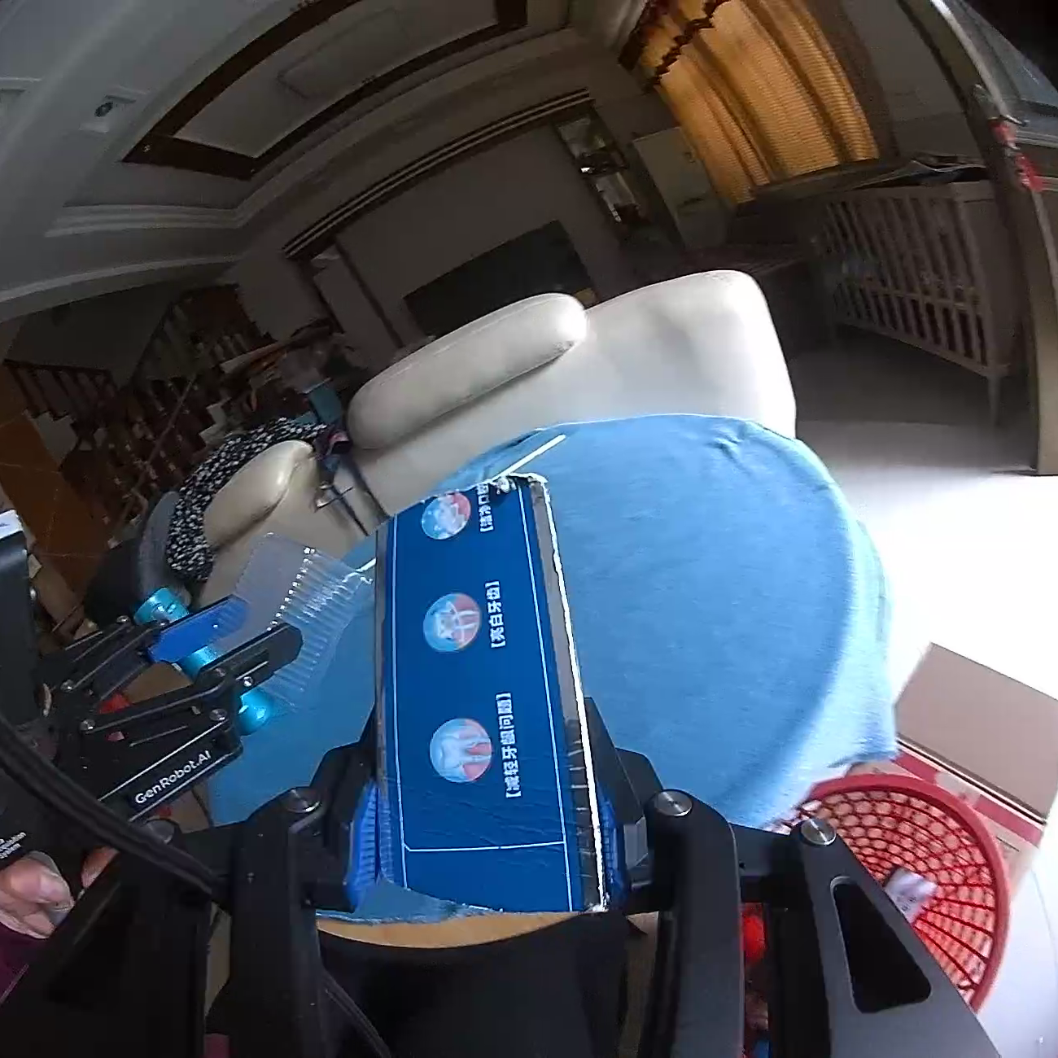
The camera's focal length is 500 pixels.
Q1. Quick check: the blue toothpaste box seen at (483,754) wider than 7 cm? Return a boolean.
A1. False

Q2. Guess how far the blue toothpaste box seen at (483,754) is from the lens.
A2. About 0.092 m.

